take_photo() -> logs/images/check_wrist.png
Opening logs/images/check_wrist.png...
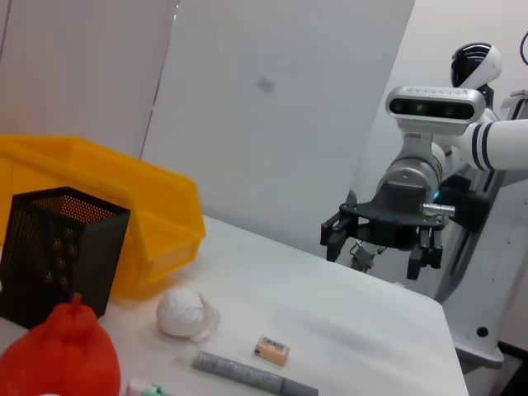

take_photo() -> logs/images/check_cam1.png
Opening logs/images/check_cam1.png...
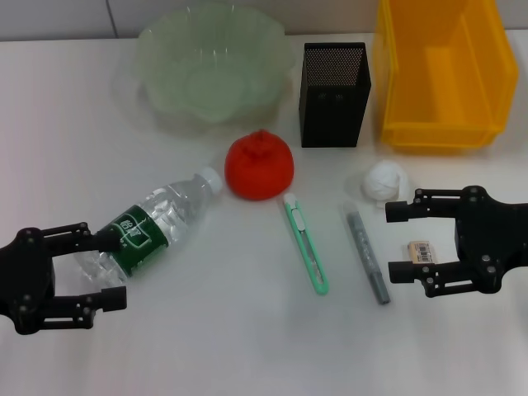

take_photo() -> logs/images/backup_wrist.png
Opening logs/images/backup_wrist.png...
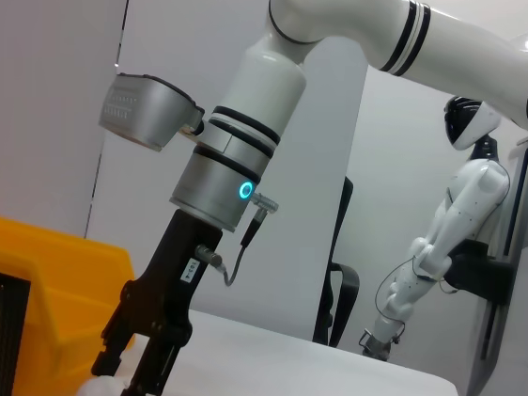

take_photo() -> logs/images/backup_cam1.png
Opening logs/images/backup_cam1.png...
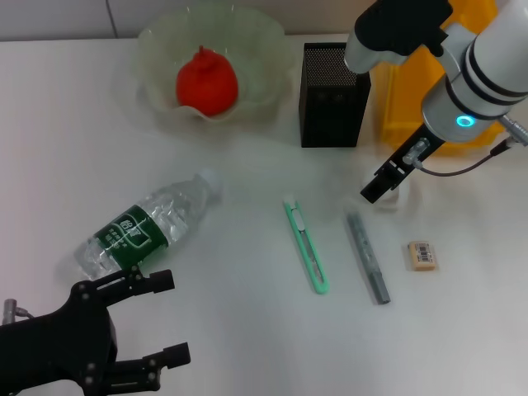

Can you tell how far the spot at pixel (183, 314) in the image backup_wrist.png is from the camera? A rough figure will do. about 44 cm
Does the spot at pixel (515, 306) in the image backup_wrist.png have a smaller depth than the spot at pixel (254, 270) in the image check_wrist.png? nope
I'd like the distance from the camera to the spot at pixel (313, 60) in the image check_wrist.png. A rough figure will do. about 88 cm
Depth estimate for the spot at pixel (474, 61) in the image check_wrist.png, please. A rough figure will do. about 196 cm
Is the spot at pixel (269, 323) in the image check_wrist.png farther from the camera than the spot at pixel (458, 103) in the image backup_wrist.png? nope
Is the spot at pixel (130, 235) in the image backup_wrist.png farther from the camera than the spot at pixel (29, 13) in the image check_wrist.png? yep
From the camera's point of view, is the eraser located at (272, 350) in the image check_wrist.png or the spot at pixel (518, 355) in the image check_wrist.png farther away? the spot at pixel (518, 355) in the image check_wrist.png
